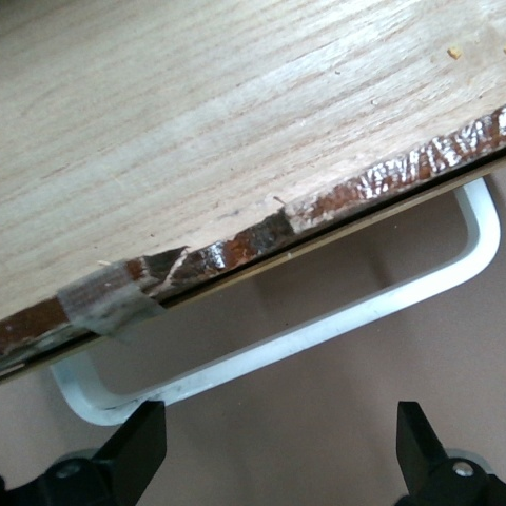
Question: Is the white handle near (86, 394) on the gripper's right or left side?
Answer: That's left.

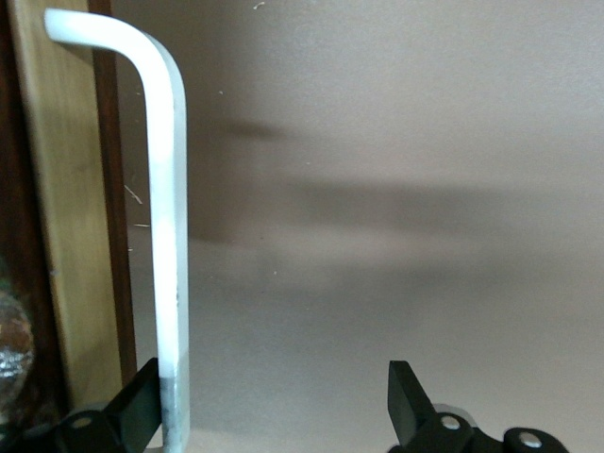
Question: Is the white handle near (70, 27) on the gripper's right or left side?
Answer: That's left.

